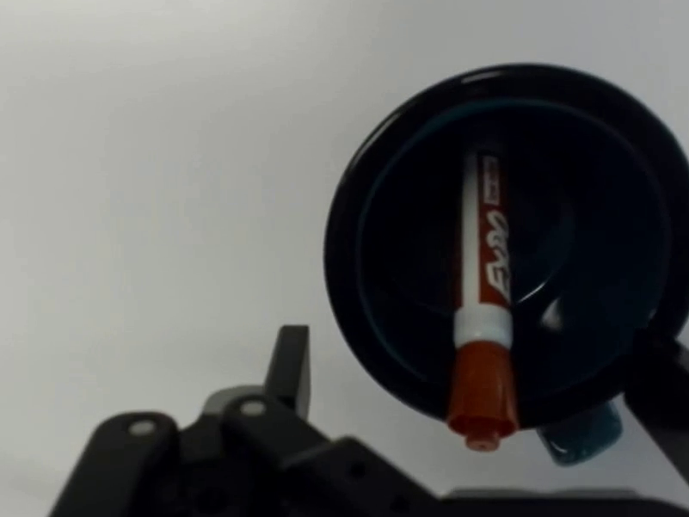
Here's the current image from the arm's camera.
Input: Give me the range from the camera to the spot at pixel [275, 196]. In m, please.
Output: Somewhere near 0.262 m.
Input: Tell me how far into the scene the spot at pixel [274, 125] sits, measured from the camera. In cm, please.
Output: The camera is 25.7 cm from the spot at pixel [274, 125].
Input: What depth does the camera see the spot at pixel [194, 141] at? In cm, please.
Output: It's roughly 26.0 cm from the lens.
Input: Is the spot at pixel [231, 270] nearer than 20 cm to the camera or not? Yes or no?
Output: no
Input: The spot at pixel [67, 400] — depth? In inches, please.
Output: Close to 11.2 in.
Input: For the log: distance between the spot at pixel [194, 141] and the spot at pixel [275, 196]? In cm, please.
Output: 3.9 cm or so.
